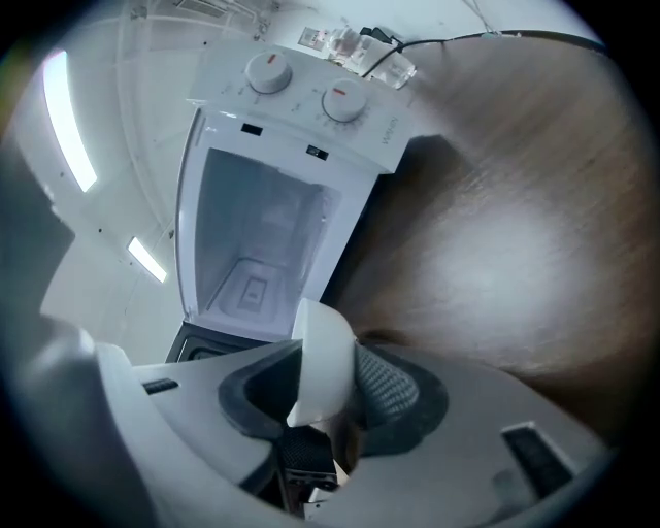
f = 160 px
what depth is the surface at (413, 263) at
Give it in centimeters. ~12.0 cm.
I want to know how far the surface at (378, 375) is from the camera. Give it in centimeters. ~7.5 cm.
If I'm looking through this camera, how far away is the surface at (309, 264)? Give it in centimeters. ~24.9 cm.
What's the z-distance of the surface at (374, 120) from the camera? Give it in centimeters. ~11.8 cm.
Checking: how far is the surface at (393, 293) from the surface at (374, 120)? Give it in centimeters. ~16.8 cm.
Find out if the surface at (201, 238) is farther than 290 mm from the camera No.
